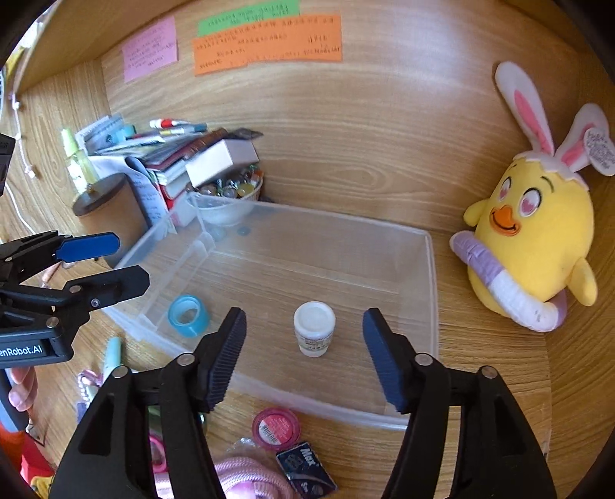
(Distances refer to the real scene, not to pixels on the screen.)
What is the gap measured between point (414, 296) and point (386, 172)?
6.69 inches

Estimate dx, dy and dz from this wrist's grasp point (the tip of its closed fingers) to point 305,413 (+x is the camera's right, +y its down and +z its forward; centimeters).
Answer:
(0.1, 8.8, 2.7)

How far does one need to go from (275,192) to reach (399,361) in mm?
315

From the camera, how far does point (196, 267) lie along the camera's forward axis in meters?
0.268

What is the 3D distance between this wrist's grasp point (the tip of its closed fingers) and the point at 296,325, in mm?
33

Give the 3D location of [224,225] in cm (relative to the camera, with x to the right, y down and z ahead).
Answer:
(-9.1, -3.5, 26.5)

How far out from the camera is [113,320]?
8.32 inches

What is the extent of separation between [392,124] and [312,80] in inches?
4.26

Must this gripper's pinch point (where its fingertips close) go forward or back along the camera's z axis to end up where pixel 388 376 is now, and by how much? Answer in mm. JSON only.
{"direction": "back", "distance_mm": 55}

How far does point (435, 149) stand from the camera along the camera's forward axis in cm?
23.6

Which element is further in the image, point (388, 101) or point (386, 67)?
point (388, 101)

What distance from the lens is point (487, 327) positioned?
193mm

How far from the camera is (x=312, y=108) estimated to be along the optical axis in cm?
25.2

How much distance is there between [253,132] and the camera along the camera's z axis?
0.272 meters

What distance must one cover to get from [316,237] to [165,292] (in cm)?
17.6

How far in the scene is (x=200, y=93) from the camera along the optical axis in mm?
266

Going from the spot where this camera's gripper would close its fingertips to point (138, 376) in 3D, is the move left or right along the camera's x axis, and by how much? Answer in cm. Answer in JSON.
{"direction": "left", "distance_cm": 6.0}

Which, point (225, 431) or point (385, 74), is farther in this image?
point (385, 74)

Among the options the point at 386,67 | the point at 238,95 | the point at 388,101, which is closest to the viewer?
the point at 386,67

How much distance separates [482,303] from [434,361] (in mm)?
190

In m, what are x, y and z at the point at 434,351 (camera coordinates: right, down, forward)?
(0.078, 0.057, 0.116)

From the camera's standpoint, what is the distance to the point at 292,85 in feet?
0.776

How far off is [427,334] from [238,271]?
206mm

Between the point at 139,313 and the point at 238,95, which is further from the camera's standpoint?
the point at 238,95

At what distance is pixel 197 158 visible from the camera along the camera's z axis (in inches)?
10.29

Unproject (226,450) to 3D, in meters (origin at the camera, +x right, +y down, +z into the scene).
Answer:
(-0.060, 0.153, 0.131)

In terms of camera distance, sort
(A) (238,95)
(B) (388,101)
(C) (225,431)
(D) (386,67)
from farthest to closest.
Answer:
1. (A) (238,95)
2. (B) (388,101)
3. (D) (386,67)
4. (C) (225,431)
